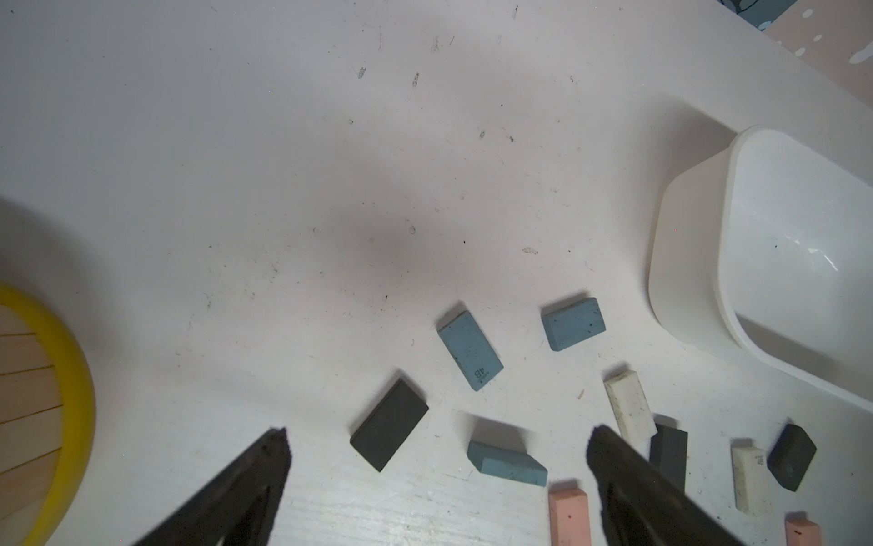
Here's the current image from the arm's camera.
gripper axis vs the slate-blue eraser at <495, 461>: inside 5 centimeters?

nope

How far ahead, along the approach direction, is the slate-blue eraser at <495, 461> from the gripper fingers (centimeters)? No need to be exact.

approximately 5 centimeters

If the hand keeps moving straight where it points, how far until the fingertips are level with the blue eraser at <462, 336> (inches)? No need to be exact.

approximately 4 inches

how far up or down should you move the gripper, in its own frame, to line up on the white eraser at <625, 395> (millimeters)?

down: 93 millimeters

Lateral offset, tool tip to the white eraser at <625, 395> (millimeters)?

right: 141 millimeters

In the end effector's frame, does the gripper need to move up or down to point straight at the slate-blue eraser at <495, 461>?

down

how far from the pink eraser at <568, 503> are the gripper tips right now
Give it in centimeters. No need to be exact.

approximately 17 centimeters

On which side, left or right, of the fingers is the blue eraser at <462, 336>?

right

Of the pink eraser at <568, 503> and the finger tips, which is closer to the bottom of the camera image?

the pink eraser at <568, 503>

